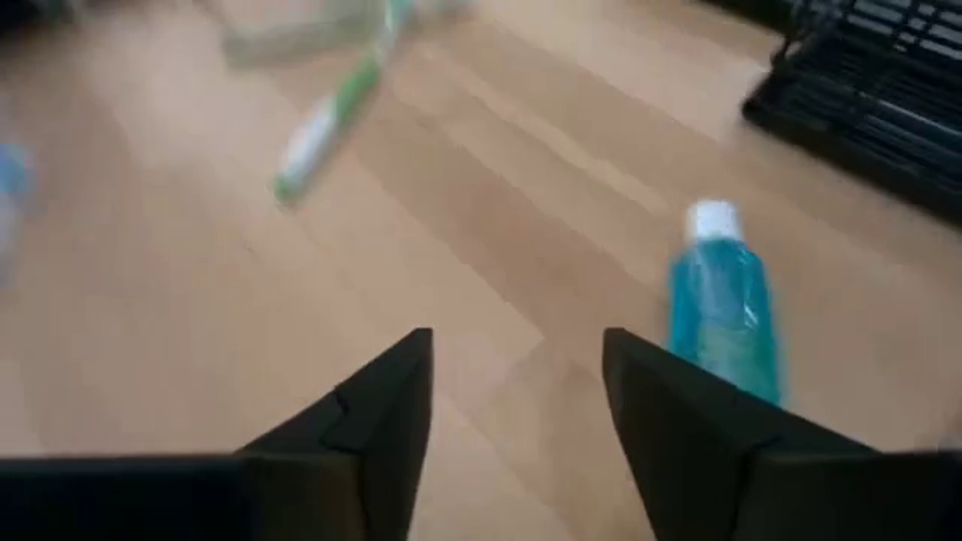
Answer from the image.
1. A horizontal line sweeps up the photo from the bottom edge. Which of the small blue bottle at pixel 723,325 or the white cap at pixel 713,215 does it touch first?
The small blue bottle.
2. If the gripper visits the small blue bottle at pixel 723,325 and then comes home, is the homeward part of the trip rightward as seen from the wrist camera?
No.
